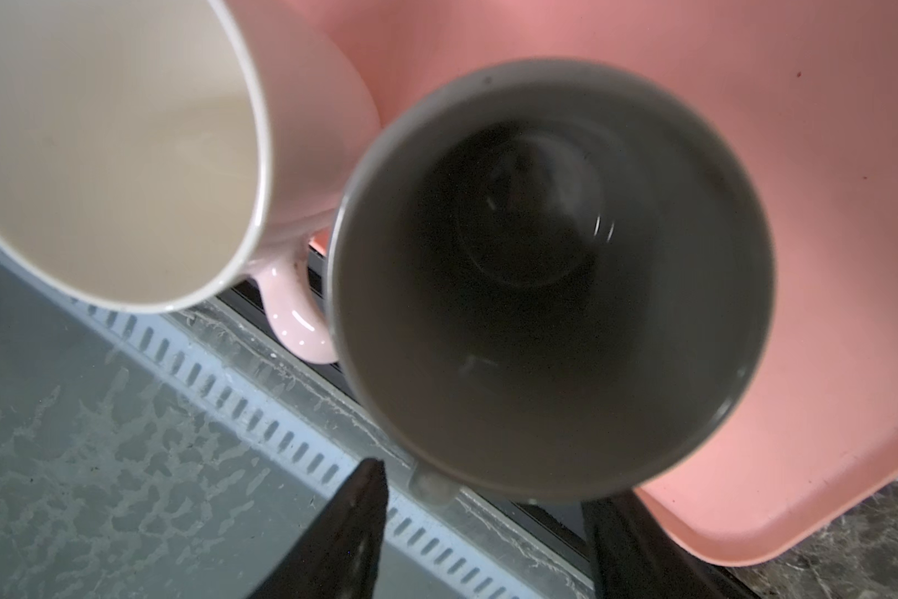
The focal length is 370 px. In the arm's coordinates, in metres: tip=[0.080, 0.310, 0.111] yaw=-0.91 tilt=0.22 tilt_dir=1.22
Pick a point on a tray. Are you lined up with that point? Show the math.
Tray: at (836, 46)
Going straight down, the gripper lands at: (503, 313)
Offset right in the picture ≈ 0.129 m
Offset up in the picture ≈ 0.111 m
Picture right, in the arm's axes = (cos(yaw), sin(yaw)) = (cos(-0.91), sin(-0.91)) = (0.614, -0.790)
Picture up, in the arm's axes = (-sin(yaw), cos(yaw)) = (0.790, 0.614)
Move = offset right × picture right + offset up × picture up = 0.129 × (0.614, -0.790) + 0.111 × (0.790, 0.614) = (0.167, -0.034) m
New position = tip + move = (0.080, 0.310) + (0.167, -0.034) = (0.247, 0.276) m
Distance to move = √(0.167² + (-0.034)²) = 0.170 m
Lined up (within 0.02 m)? 0.170 ≥ 0.02, so no
